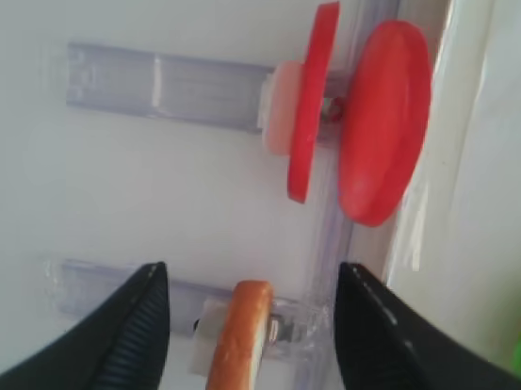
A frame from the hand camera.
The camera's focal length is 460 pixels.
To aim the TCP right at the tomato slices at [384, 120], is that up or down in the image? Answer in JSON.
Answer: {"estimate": "up"}
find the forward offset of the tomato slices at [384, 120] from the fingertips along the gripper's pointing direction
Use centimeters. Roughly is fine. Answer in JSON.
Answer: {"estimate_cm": 5}
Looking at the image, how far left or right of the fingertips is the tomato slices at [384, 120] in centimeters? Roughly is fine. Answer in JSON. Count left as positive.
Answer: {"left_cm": -5}
